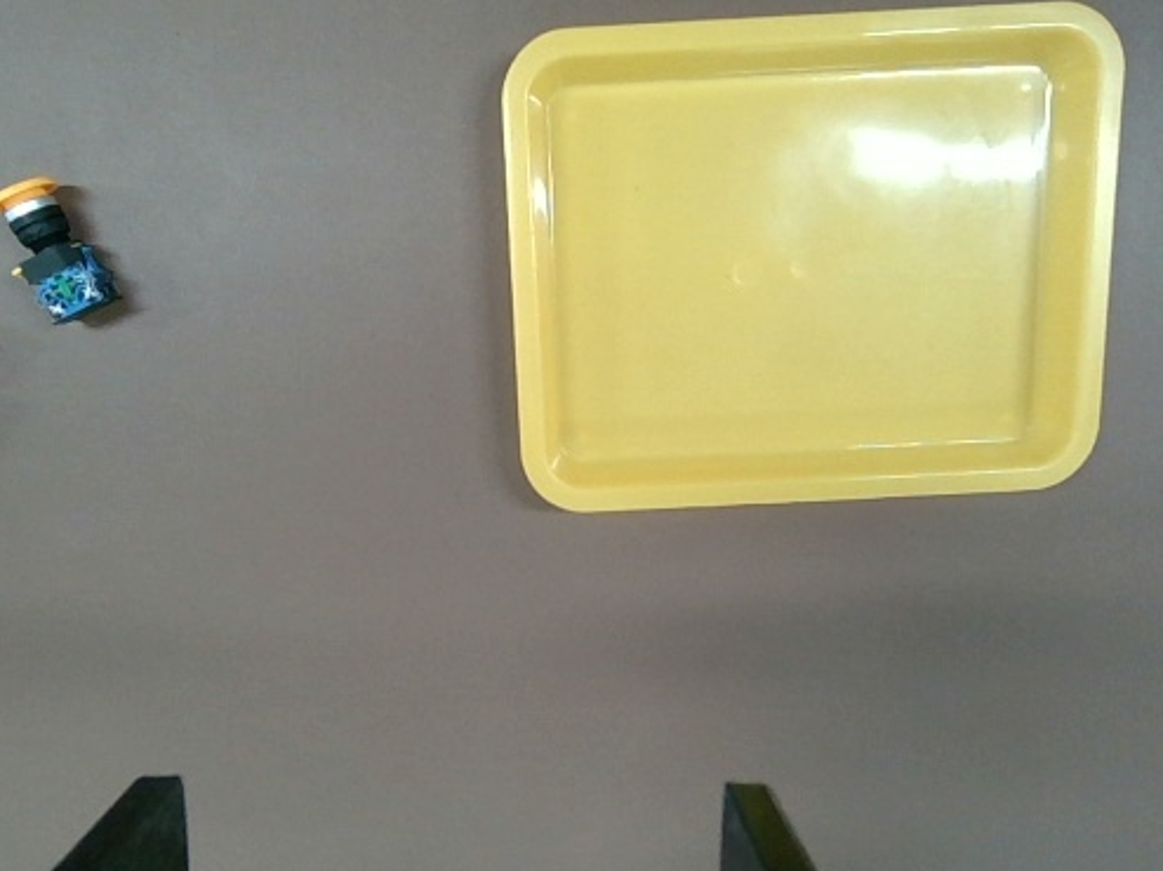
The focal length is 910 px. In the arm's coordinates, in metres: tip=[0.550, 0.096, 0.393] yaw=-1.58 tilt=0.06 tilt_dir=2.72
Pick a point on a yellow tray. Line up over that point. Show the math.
Yellow tray: at (811, 255)
Going straight down, the gripper lands at: (514, 459)
Gap right in the image ≈ 0.175 m
Gap up in the image ≈ 0.120 m
Image right, in the arm's axes = (cos(yaw), sin(yaw)) = (cos(-1.58), sin(-1.58)) = (-0.009, -1.000)
Image up, in the arm's axes = (-sin(yaw), cos(yaw)) = (1.000, -0.009)
Move = gap right × image right + gap up × image up = 0.175 × (-0.009, -1.000) + 0.120 × (1.000, -0.009) = (0.118, -0.176) m
Goal = tip + move = (0.550, 0.096) + (0.118, -0.176) = (0.668, -0.080) m
Length of the move = √(0.118² + (-0.176)²) = 0.212 m
Already lined up (within 0.02 m)? 0.212 ≥ 0.02, so no
